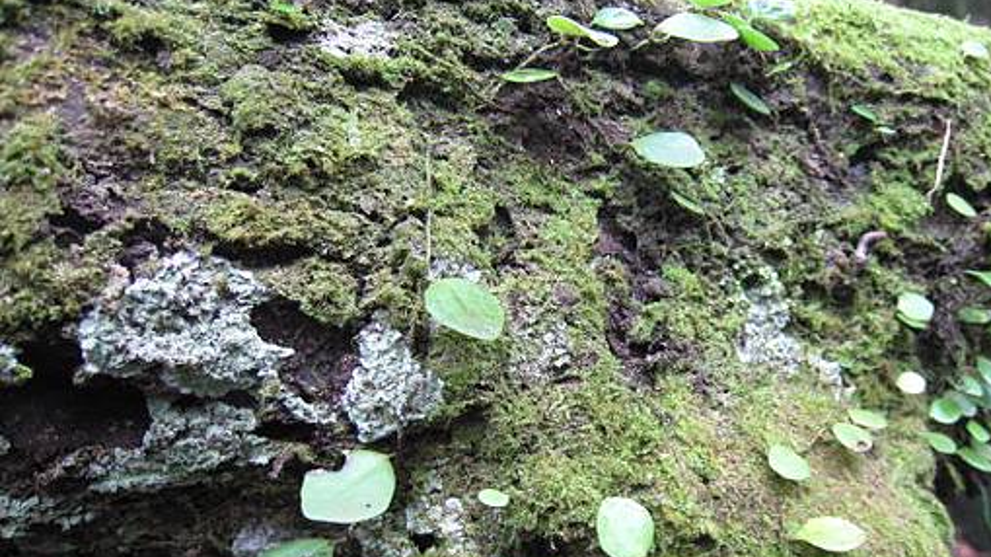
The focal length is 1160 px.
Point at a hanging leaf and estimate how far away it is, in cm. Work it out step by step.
Pixel: (349, 489)
Opposite edges: (300, 507), (394, 474)
Size in the image = sqrt((394 - 300)^2 + (507 - 474)^2) = 100 px
Actual size ≈ 2.2 cm
Distance = focal length * actual size / size in the image = 1160 * 2.2 / 100 = 25.5 cm
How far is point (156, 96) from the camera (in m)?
0.264
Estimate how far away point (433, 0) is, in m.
0.303
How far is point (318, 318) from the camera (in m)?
0.266
